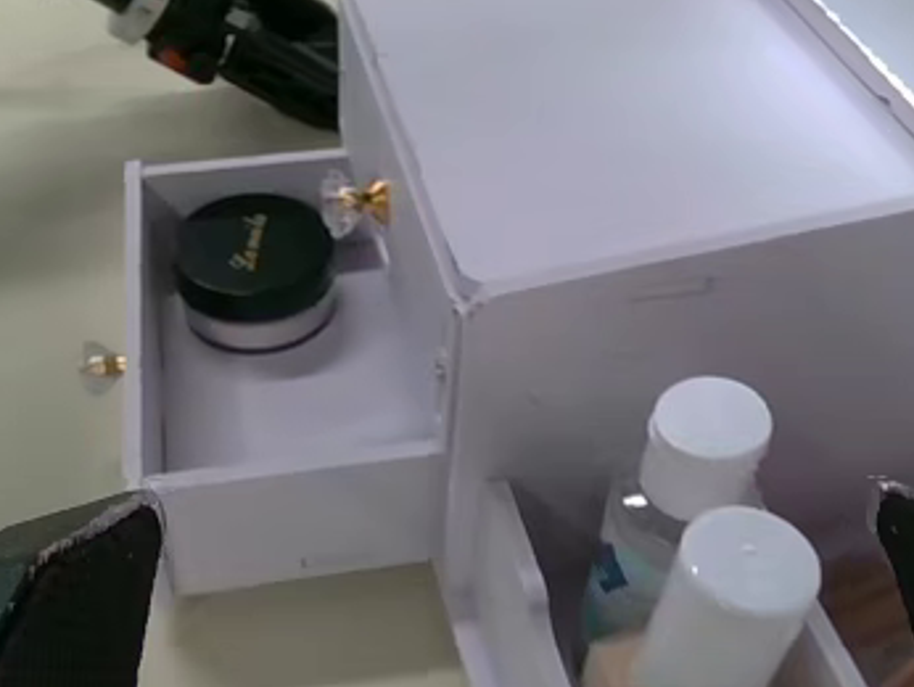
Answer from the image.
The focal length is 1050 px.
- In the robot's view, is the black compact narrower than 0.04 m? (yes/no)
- No.
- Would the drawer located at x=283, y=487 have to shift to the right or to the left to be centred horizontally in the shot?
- Right.
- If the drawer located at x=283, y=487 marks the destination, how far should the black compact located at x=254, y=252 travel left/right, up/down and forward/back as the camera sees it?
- 0.020 m right, 0.072 m down, 0.072 m back.
